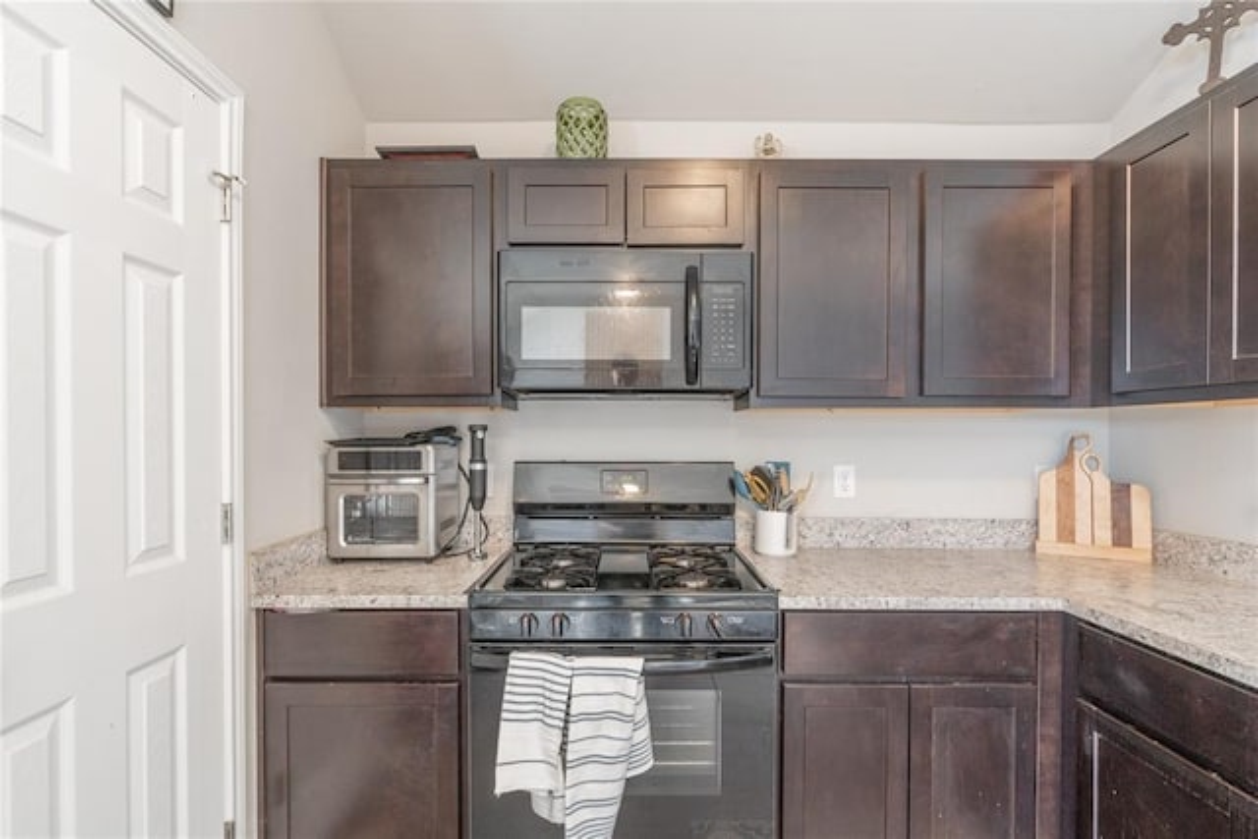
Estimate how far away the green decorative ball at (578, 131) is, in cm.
189.6
